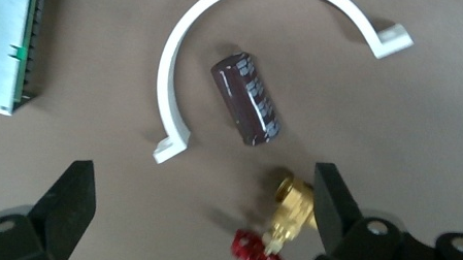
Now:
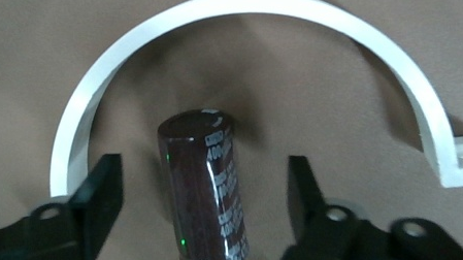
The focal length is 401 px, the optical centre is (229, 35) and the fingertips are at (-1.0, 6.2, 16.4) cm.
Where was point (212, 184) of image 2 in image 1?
[246, 89]
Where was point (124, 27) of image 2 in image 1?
[177, 18]
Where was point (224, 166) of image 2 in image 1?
[251, 78]
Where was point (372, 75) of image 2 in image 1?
[325, 8]
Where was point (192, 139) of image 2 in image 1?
[229, 67]
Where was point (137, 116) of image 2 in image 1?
[197, 68]
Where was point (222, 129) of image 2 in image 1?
[245, 58]
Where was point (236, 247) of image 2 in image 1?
[271, 123]
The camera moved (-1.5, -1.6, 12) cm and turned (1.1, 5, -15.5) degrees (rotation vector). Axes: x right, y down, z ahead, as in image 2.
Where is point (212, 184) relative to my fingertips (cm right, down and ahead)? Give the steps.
In image 1: (246, 89)
Lens distortion: small
With the camera's turn undone = (246, 89) rotated by (-1.1, -5, 15.5) degrees = (195, 95)
Disparity in y = 95 - 184 = -89 px
Pixels from centre = 95 - 35 = 60 px
Depth = (focal length · move down - pixels from centre · move ahead) / disparity = (401 · (-1.6) - 60 · 12) / (-89) = (-641.6 - 720) / (-89) = -1361.6 / (-89) = 15.3 cm
Right of the camera = (x - centre x) · depth / focal length = (212 - 229) · 15.3 / 401 = -0.6 cm
Down from the camera = (y - centre y) · depth / focal length = (184 - 35) · 15.3 / 401 = 5.7 cm
Offset = (right, down, depth) - fingertips = (-0.6, 5.7, 15.3) - (-1.0, 6.2, 16.4) = (0.4, -0.5, -1.1) cm
Between the fingers? yes
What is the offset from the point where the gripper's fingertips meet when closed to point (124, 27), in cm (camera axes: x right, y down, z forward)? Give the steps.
In image 1: (177, 18)
Lens distortion: small
With the camera's turn undone = (177, 18) rotated by (-1.1, -5, 15.5) degrees = (147, 7)
Disparity in x = 147 - 124 = 23 px
Pixels from centre = 147 - 229 = -82 px
Depth = (focal length · move right - pixels from centre · move ahead) / disparity = (401 · (-1.5) - (-82) · 12) / 23 = (-601.5 - (-984)) / 23 = 382.5 / 23 = 16.6 cm
Right of the camera = (x - centre x) · depth / focal length = (124 - 229) · 16.6 / 401 = -4.3 cm
Down from the camera = (y - centre y) · depth / focal length = (27 - 35) · 16.6 / 401 = -0.3 cm
Offset = (right, down, depth) - fingertips = (-4.3, -0.3, 16.6) - (-1.0, 6.2, 16.4) = (-3.3, -6.5, 0.2) cm
Between the fingers? no
